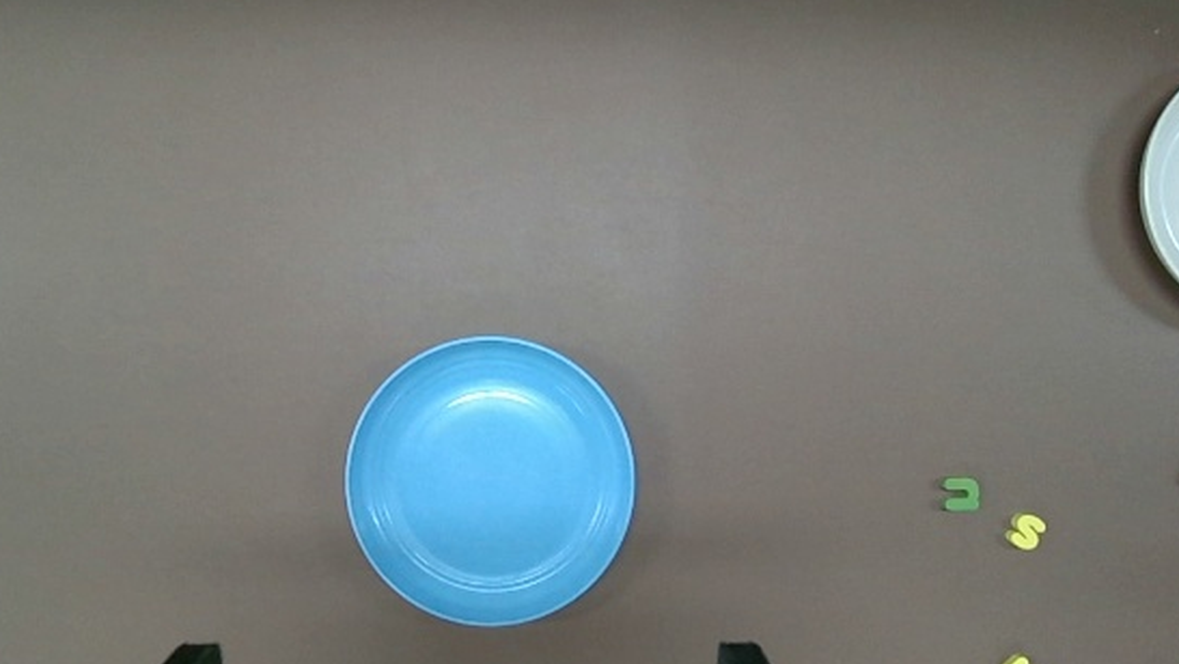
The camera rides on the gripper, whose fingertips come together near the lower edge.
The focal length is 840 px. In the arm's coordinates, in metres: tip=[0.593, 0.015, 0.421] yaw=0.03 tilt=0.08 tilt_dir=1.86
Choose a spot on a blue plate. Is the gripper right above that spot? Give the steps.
Blue plate: pixel (488, 458)
Where the gripper would land: (525, 425)
Gap right in the image ≈ -0.027 m
Gap up in the image ≈ -0.022 m
Image right, in the arm's axes = (cos(yaw), sin(yaw)) = (cos(0.03), sin(0.03)) = (1.000, 0.030)
Image up, in the arm's axes = (-sin(yaw), cos(yaw)) = (-0.030, 1.000)
Move = gap right × image right + gap up × image up = -0.027 × (1.000, 0.030) + (-0.022) × (-0.030, 1.000) = (-0.026, -0.023) m
New position = tip + move = (0.593, 0.015) + (-0.026, -0.023) = (0.567, -0.008) m
Distance to move = √((-0.026)² + (-0.023)²) = 0.035 m
Lined up (within 0.02 m)? 0.035 ≥ 0.02, so no
